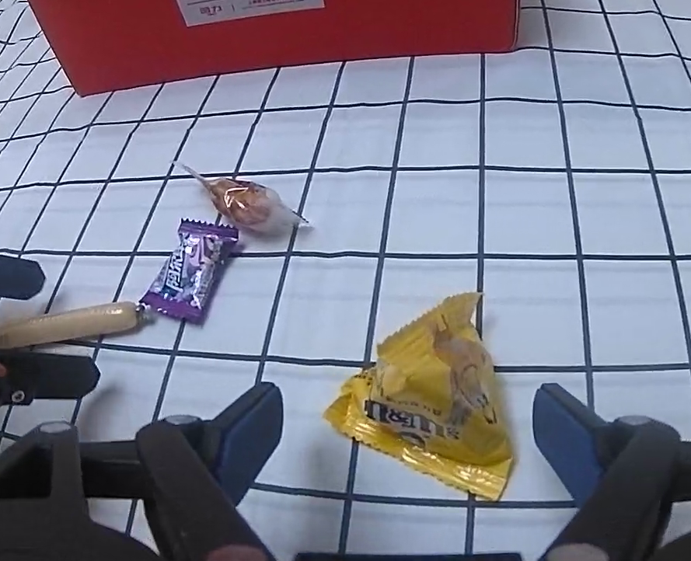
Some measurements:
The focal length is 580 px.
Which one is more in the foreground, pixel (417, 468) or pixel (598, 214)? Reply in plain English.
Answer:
That would be pixel (417, 468).
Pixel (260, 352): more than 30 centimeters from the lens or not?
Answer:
no
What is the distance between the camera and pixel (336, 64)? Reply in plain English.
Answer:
About 30 centimeters from the camera.
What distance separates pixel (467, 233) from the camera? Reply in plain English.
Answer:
Roughly 22 centimeters.
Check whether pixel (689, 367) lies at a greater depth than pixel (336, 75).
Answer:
no
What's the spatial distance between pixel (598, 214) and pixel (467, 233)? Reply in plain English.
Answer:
Just about 5 centimeters.
